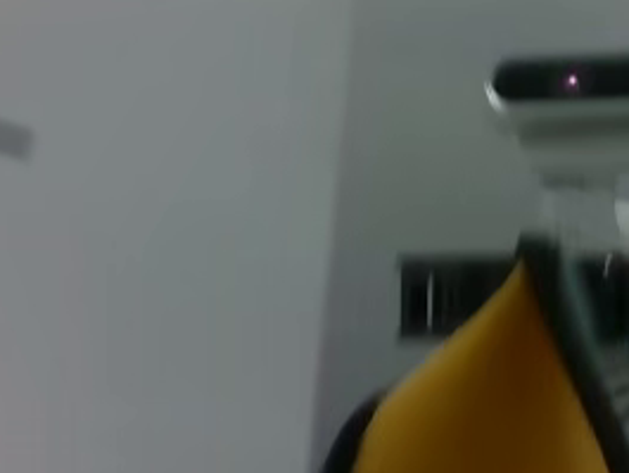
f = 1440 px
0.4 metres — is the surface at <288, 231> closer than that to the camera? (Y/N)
N
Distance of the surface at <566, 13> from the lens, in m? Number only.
1.500
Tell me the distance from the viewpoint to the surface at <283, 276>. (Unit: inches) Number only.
35.4
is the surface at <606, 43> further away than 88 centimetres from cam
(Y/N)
Y
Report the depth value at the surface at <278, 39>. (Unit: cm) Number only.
87.1
